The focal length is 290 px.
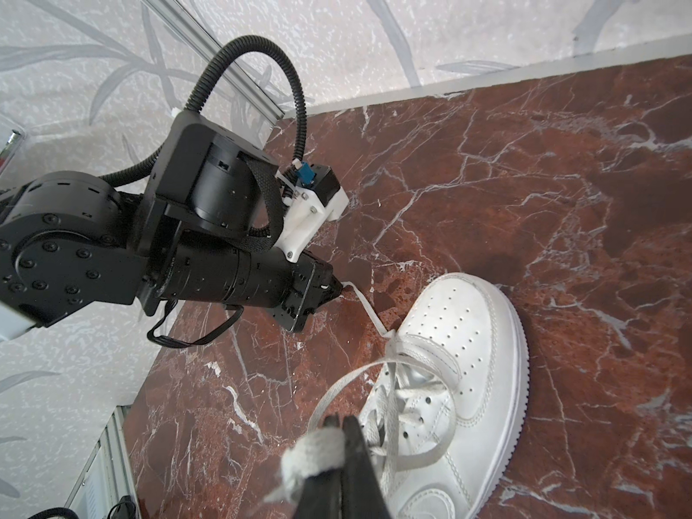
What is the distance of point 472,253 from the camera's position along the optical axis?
0.289 m

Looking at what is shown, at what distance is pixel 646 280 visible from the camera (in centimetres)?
20.9

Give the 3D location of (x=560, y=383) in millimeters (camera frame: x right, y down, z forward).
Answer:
(154, 84, 215)

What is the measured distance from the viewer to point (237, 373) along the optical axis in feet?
1.413

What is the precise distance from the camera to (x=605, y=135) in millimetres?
258

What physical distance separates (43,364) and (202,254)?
0.607 metres

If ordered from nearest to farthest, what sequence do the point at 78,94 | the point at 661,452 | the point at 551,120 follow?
the point at 661,452 < the point at 551,120 < the point at 78,94

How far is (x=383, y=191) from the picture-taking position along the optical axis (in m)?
0.391

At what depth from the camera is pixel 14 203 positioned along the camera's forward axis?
0.158m

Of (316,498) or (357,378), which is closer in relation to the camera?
(316,498)

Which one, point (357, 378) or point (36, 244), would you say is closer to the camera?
point (36, 244)

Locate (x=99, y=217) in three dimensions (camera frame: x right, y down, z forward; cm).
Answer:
(-14.2, -2.3, 16.3)

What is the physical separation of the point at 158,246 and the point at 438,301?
204mm

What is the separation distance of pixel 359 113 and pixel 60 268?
44.4 centimetres

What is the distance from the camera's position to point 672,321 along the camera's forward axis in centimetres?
19.5

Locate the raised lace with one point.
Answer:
(314, 454)

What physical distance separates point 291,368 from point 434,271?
0.693ft

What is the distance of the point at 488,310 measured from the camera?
216 millimetres
